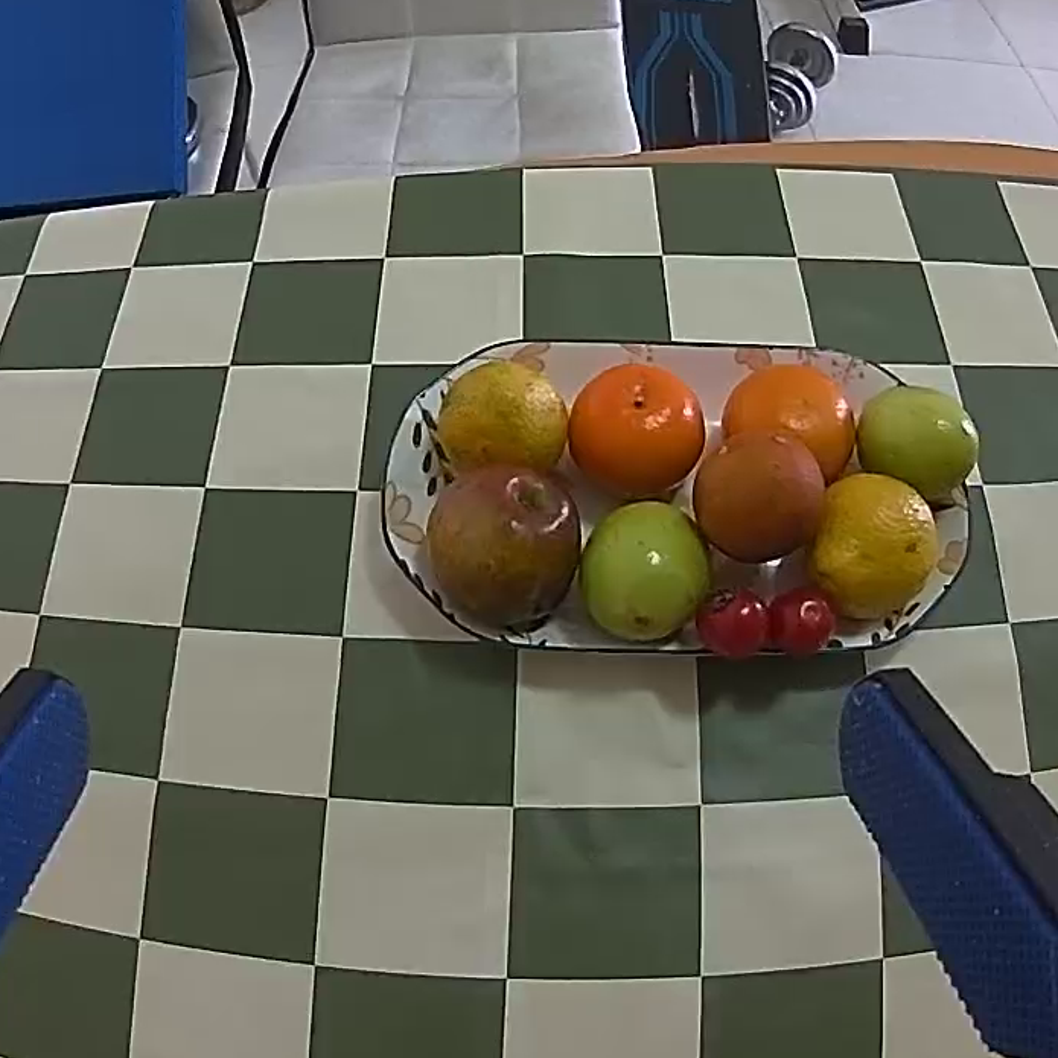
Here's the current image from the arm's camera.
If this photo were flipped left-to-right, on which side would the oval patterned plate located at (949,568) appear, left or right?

Left

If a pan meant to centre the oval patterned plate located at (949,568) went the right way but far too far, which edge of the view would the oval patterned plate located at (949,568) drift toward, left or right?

Left

